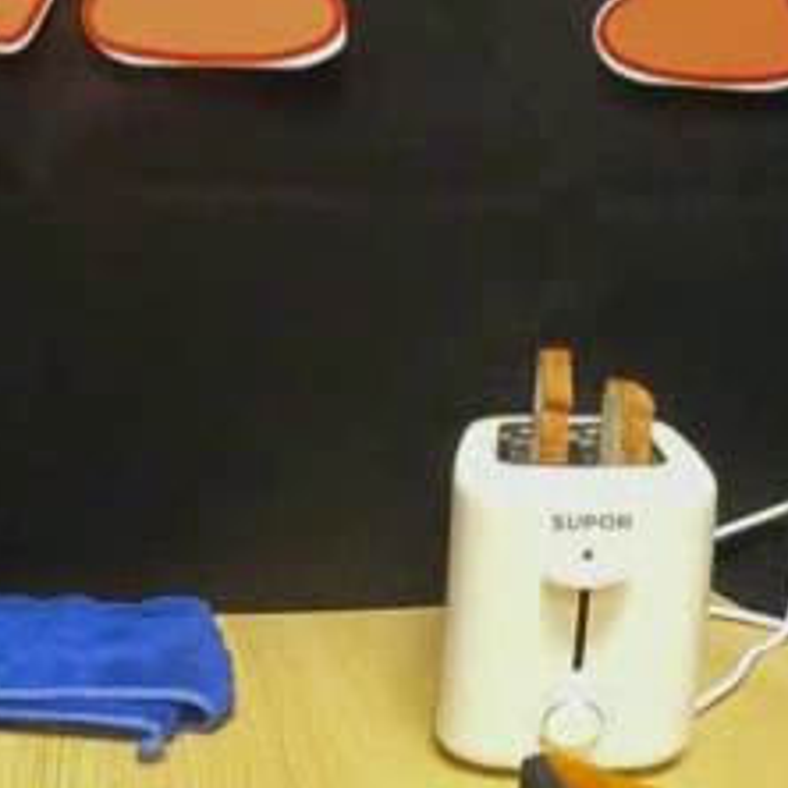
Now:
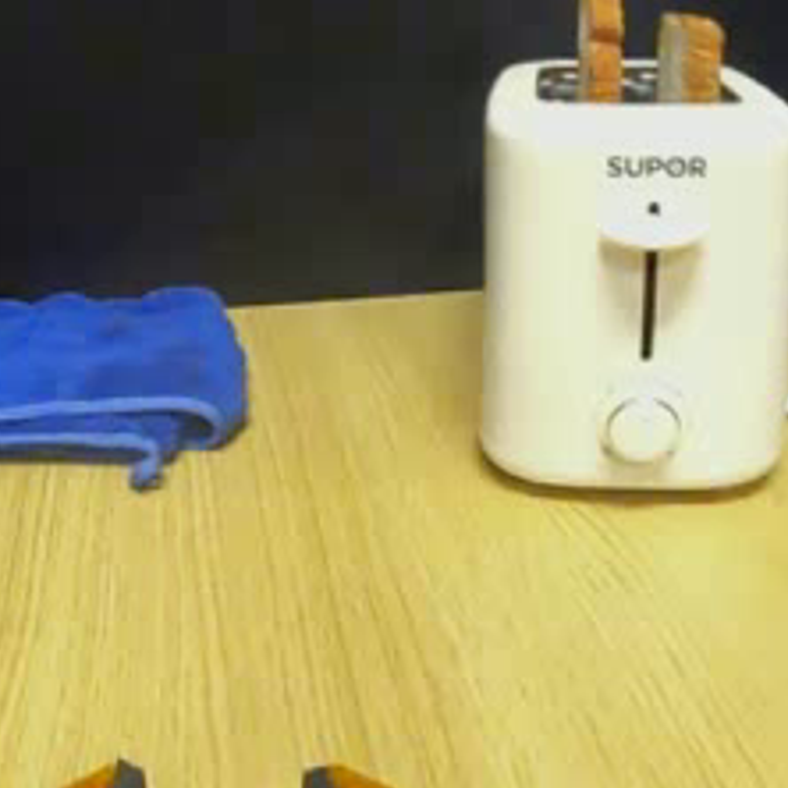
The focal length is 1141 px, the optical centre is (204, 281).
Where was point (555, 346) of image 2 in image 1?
[502, 658]
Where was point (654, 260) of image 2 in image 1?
[587, 595]
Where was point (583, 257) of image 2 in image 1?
[528, 591]
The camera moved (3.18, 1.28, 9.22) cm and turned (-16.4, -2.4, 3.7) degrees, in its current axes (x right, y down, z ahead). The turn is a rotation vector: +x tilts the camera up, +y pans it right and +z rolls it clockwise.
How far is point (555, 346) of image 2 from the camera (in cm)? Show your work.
Same point in image 1: (502, 658)
Lens distortion: too large to triangulate
Estimated depth ≈ 41.5 cm
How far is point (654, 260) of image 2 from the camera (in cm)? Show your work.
Same point in image 1: (587, 595)
Lens distortion: too large to triangulate
Estimated depth ≈ 38.5 cm
